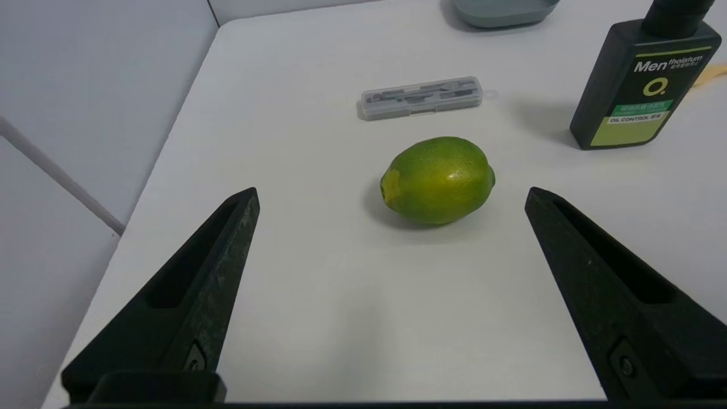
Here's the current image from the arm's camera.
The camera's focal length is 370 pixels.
larger camera distance the spot at pixel (x=462, y=247) or the spot at pixel (x=262, y=162): the spot at pixel (x=262, y=162)
closest between the case at (x=421, y=97) and the spot at pixel (x=368, y=321): the spot at pixel (x=368, y=321)
the spot at pixel (x=154, y=213) camera range: 34.6 centimeters
